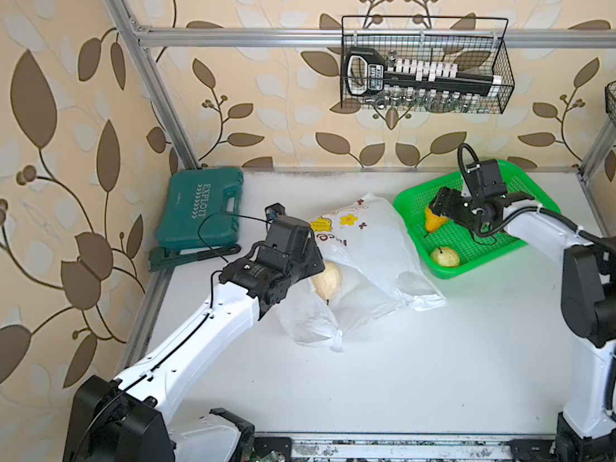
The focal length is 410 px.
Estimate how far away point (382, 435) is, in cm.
78.6
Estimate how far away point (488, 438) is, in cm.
78.6
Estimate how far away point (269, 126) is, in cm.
115.7
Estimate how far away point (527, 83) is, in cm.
104.8
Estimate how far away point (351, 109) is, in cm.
114.3
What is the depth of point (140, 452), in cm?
39.5
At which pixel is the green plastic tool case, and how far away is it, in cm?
(201, 210), 108.2 cm
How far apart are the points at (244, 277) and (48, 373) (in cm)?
45.0
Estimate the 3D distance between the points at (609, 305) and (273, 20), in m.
0.859
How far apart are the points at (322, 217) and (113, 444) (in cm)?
55.6
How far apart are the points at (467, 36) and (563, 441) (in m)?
0.813
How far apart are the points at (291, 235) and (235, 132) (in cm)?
65.6
